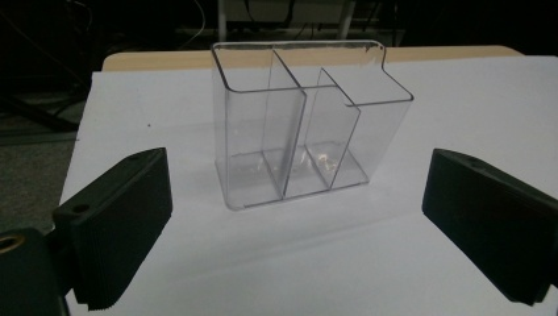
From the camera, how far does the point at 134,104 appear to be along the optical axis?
0.29m

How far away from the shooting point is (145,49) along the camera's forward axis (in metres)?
1.65

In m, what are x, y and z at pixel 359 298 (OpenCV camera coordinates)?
(0.051, 0.088, 0.179)

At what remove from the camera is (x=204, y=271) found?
179 mm

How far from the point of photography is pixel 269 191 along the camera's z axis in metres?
0.22

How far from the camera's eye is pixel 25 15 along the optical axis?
1040 mm

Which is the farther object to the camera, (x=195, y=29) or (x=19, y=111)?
(x=195, y=29)

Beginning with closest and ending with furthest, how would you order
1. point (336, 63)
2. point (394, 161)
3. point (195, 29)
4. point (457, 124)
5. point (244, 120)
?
point (244, 120) < point (336, 63) < point (394, 161) < point (457, 124) < point (195, 29)

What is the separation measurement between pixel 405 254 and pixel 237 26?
78.61 inches

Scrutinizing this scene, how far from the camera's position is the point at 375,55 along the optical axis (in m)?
0.22

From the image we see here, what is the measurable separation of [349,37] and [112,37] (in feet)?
5.19

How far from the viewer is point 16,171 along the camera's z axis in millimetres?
1003

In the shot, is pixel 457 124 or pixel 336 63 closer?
pixel 336 63

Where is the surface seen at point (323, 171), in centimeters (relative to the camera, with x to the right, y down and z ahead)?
(3.4, 1.0, 22.0)

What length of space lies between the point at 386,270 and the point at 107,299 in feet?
0.58

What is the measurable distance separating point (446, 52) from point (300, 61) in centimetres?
47.4

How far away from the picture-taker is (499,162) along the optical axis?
0.29m
